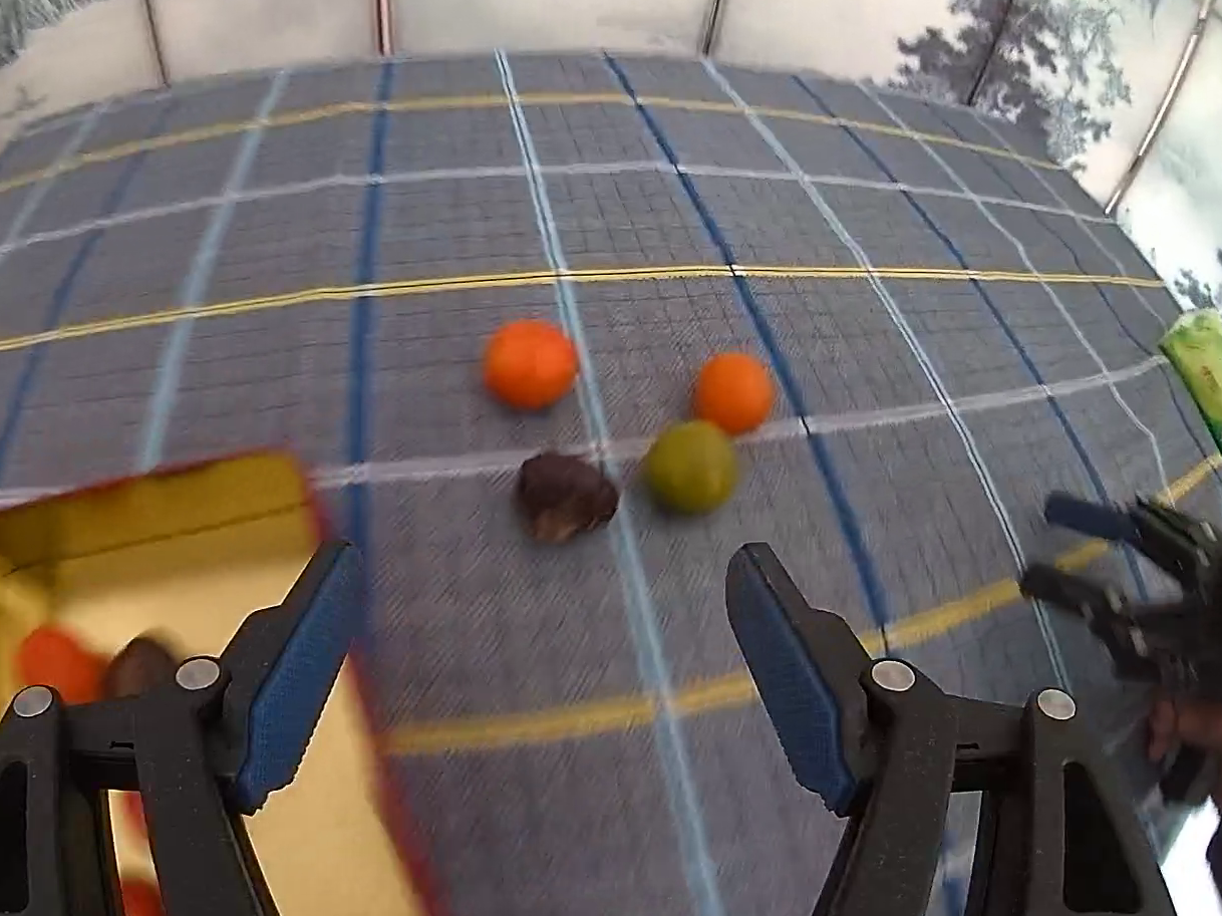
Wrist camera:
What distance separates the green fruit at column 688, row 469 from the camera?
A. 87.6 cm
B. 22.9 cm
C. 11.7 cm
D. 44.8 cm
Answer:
B. 22.9 cm
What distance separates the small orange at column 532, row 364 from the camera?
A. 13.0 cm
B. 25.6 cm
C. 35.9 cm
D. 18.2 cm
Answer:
B. 25.6 cm
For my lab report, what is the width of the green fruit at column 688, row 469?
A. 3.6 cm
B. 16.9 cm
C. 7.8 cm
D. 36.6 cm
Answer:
A. 3.6 cm
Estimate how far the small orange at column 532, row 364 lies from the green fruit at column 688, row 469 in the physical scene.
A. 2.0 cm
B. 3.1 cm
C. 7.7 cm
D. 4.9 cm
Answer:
C. 7.7 cm
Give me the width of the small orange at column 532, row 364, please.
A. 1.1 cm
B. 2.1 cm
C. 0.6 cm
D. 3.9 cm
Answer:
D. 3.9 cm
